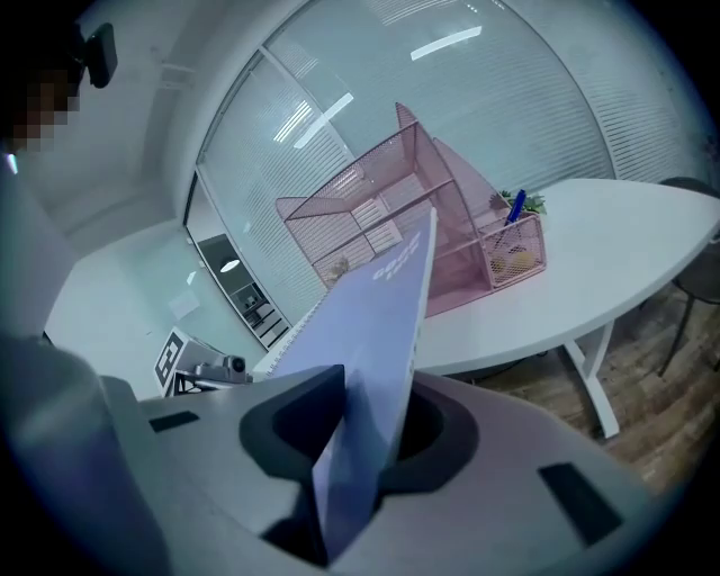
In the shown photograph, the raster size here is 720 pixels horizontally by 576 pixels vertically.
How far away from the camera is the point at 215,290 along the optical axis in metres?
1.651

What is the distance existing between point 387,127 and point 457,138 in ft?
0.892

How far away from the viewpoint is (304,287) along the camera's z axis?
1.079 m

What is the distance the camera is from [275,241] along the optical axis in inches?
39.19

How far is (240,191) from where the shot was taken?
0.923m

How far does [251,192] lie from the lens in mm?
898

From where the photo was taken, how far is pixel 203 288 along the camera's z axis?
5.082 feet

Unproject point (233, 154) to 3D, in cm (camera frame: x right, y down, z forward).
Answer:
(-85.5, -87.3, 81.4)

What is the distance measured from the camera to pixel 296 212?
9.21 inches

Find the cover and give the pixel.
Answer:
(377, 336)

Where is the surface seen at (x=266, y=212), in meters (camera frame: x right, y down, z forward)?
(-0.582, -0.445, 0.923)

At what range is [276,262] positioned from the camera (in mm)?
1075
